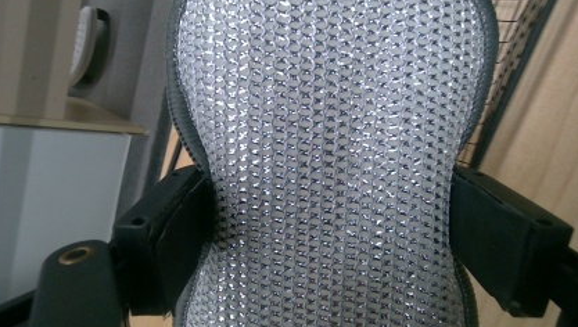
When point [101, 178] and point [261, 193] are compared by distance to the camera, the closer is point [261, 193].
Looking through the camera, point [564, 146] is about 18 centimeters away.
Of point [160, 49] and point [431, 216], the lower depth value goes to point [431, 216].
Seen from the camera, point [204, 254] lies at a depth of 8 centimeters.
From where the picture was taken, point [255, 36] is about 7 centimeters away.
The direct distance between point [160, 49] and point [204, 254] works out to 129 centimeters.
